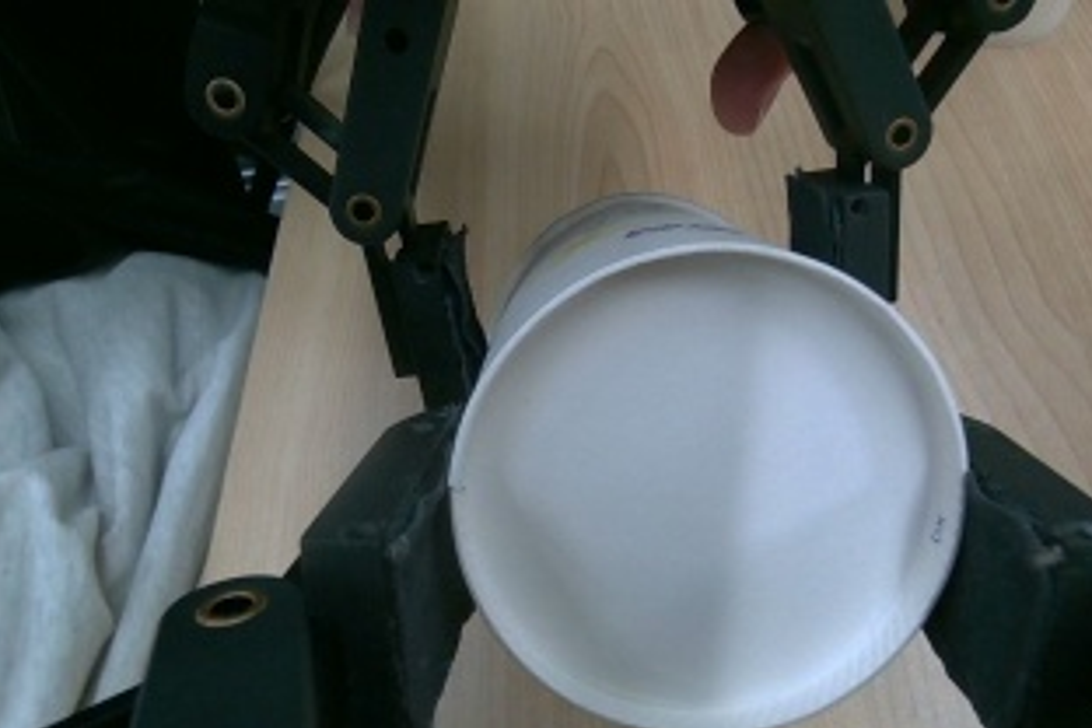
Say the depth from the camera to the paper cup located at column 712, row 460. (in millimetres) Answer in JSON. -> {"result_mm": 79}
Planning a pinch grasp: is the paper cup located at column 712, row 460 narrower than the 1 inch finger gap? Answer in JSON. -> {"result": false}
